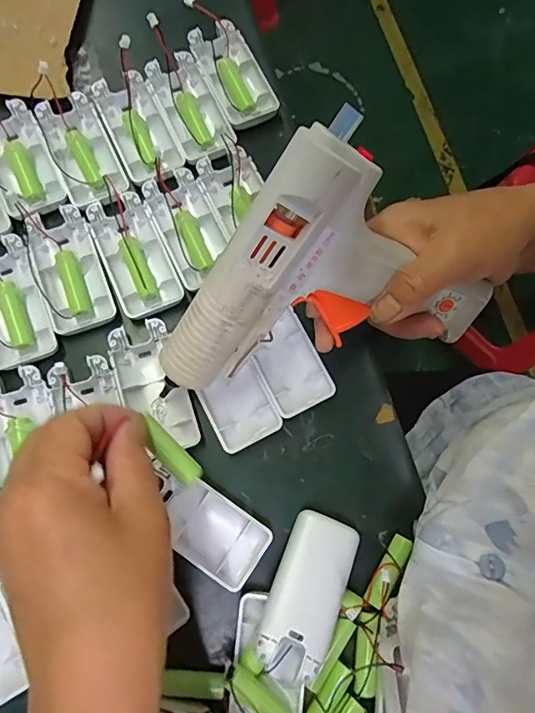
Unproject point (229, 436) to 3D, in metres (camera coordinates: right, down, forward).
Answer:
(-0.027, 0.056, 0.332)

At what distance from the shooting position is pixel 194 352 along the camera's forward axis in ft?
0.940

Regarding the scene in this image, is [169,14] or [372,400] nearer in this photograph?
[372,400]

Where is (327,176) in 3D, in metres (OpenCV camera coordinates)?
(0.029, -0.088, 0.227)

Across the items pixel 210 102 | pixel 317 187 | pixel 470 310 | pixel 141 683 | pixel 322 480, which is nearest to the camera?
pixel 141 683

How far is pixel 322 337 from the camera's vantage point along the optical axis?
0.311 m

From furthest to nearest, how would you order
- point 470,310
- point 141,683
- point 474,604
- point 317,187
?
point 470,310 → point 474,604 → point 317,187 → point 141,683

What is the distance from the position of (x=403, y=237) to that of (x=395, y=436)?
148 millimetres

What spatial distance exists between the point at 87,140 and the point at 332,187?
23.8 cm

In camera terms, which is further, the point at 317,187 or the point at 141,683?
the point at 317,187

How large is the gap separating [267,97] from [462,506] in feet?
1.108

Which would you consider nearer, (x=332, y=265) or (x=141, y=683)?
(x=141, y=683)

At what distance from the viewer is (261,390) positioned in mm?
346

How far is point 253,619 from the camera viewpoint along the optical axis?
0.310 metres

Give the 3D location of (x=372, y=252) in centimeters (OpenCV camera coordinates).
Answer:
(6.0, -5.9, 26.6)

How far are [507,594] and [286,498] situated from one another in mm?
146

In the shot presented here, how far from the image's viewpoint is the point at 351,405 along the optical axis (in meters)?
0.348

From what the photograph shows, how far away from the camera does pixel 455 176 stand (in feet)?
3.990

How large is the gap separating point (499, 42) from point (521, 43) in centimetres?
5.8

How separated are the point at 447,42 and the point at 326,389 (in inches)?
60.54

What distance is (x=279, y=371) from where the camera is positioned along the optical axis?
352mm

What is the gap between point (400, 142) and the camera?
1214 mm

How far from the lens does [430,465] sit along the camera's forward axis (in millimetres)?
371
